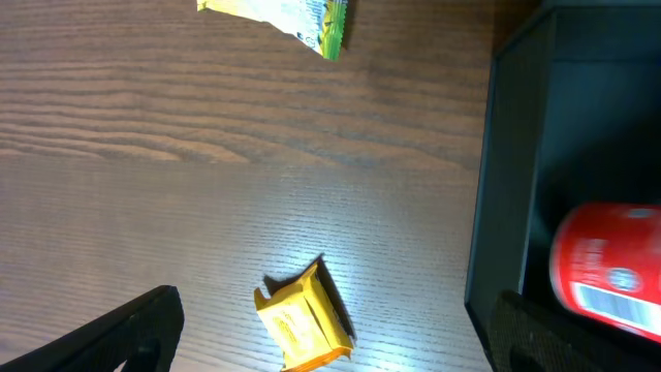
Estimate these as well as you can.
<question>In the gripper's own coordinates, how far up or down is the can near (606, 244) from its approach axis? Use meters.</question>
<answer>The TCP, moving up or down in the gripper's frame to center on the can near (606, 244), needs to go 0.030 meters down.</answer>
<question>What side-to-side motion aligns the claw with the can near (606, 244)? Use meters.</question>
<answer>It comes to 0.142 meters right.</answer>
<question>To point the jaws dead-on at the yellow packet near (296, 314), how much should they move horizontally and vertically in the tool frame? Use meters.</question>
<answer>It's 0.026 meters left and 0.120 meters down in the gripper's frame.</answer>
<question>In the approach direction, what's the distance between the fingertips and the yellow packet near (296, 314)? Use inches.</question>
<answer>That'd be 4.2 inches.</answer>
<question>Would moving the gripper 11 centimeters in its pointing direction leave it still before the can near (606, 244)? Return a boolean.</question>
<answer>false</answer>
